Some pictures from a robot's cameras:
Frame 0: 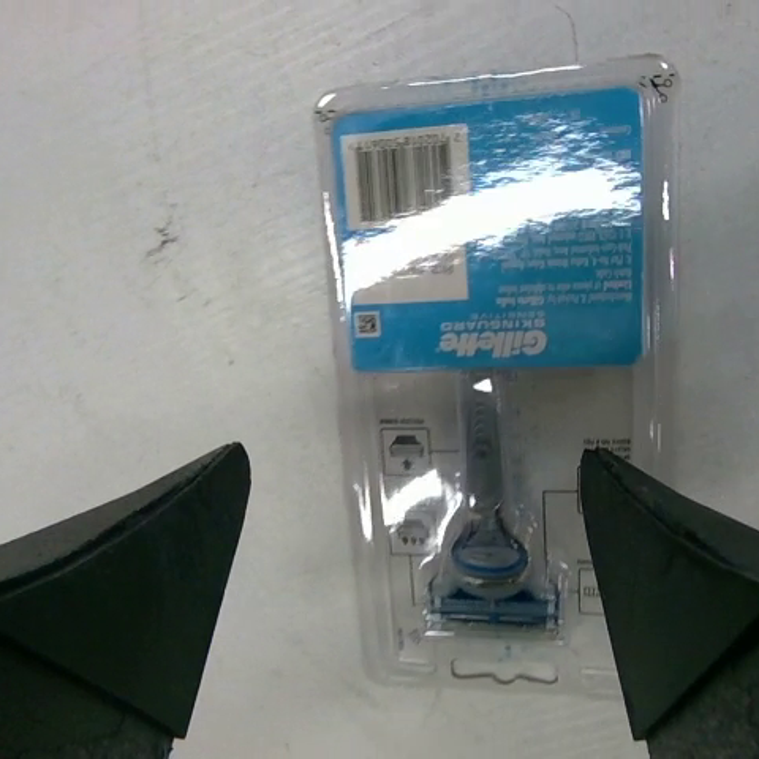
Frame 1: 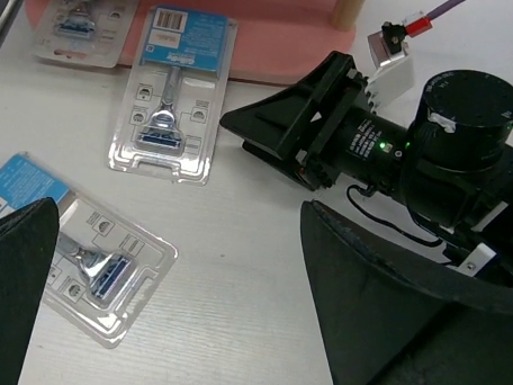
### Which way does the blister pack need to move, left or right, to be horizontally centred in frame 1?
right

